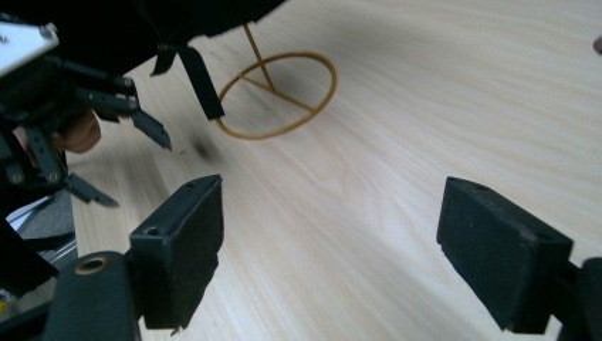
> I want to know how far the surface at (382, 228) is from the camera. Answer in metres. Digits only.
0.234
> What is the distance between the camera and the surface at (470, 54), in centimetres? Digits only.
31.8
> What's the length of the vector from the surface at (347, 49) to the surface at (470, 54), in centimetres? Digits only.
14.4
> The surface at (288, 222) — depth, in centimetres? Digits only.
26.2
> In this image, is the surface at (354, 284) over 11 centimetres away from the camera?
yes
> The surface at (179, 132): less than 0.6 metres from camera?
yes
